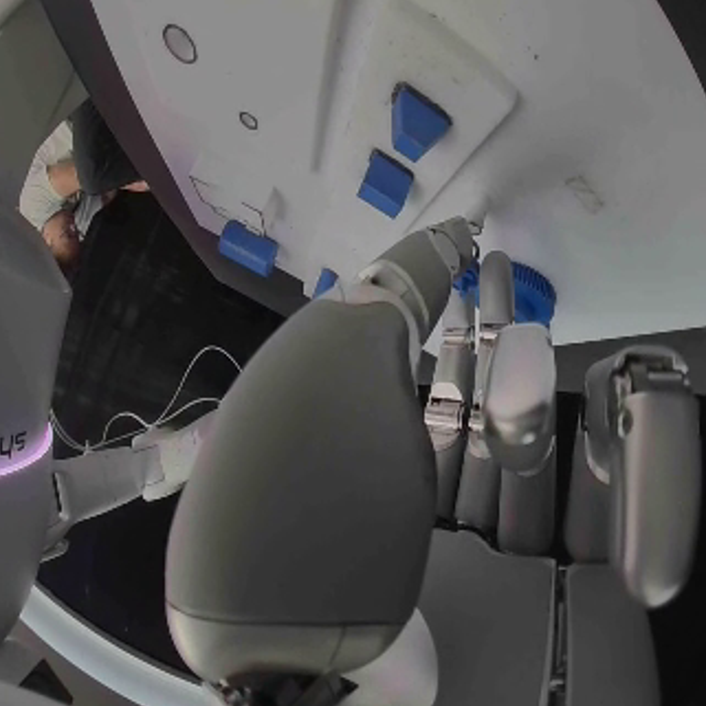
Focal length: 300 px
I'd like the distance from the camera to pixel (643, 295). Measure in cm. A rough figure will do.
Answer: 11 centimetres
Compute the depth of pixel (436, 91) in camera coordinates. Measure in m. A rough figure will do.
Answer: 0.08 metres
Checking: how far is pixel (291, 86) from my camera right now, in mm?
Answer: 110 millimetres
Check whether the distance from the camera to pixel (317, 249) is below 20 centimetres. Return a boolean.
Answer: false
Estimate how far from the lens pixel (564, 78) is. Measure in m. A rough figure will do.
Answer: 0.06 metres
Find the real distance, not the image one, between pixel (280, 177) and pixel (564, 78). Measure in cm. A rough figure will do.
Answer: 17 centimetres
